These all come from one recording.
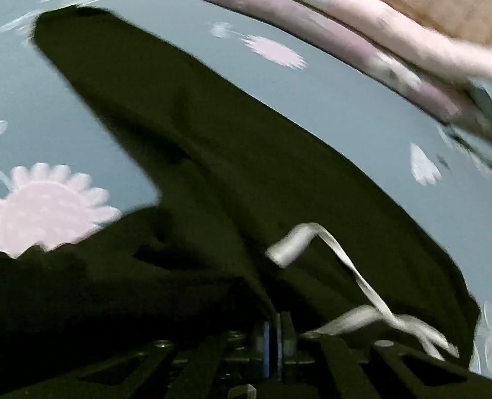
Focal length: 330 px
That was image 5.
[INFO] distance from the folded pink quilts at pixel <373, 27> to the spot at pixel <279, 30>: 0.257 m
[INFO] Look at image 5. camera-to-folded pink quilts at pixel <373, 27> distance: 0.756 m
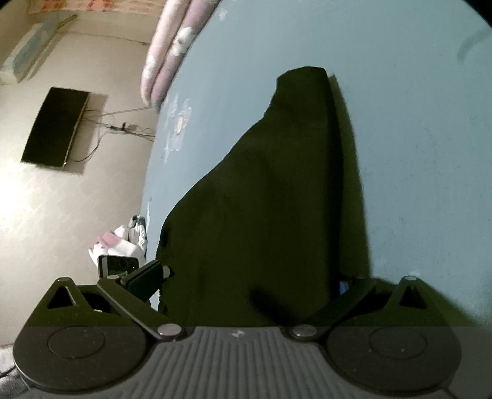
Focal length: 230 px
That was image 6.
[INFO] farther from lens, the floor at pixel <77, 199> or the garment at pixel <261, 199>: the floor
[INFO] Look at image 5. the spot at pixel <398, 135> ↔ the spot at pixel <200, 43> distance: 0.429 m
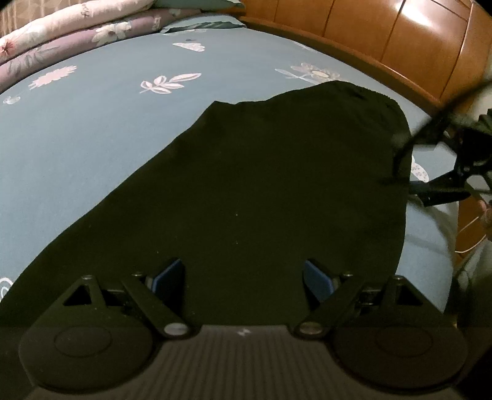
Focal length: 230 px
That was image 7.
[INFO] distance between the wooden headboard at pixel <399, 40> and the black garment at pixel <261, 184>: 0.820 m
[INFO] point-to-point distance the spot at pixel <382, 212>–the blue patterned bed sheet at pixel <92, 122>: 0.372 m
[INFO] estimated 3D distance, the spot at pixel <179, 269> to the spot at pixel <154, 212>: 0.058 m
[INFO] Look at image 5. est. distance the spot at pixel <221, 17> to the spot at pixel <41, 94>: 0.557 m
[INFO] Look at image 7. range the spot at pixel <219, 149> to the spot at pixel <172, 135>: 0.066 m
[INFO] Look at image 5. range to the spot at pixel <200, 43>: 0.591 m
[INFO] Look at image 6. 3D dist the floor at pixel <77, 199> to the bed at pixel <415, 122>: 1.921 m
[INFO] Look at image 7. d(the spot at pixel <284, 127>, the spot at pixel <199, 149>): 0.111 m
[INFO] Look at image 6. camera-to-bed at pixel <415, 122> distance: 0.088 m
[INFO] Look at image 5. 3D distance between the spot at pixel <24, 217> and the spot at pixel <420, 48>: 0.912 m
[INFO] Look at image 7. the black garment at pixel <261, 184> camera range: 0.205 m
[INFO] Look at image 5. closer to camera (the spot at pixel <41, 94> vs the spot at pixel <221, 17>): the spot at pixel <41, 94>
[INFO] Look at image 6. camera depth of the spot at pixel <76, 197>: 1.448 m
